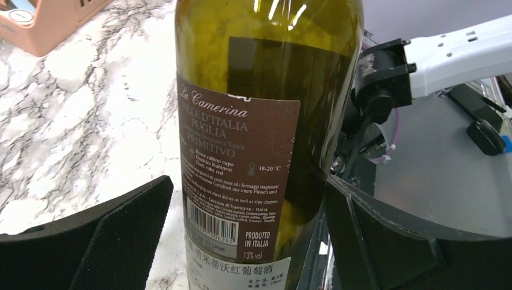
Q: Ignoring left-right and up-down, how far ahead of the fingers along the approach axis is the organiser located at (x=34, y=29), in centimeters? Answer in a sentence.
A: Along the gripper's pointing direction, the organiser located at (x=34, y=29) lies ahead of the fingertips by 19.9 cm.
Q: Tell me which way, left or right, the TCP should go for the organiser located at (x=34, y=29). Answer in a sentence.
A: To line up with the organiser located at (x=34, y=29), the gripper must shift left.
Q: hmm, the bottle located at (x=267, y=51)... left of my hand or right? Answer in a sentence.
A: To reach the bottle located at (x=267, y=51), the hand has to go right.
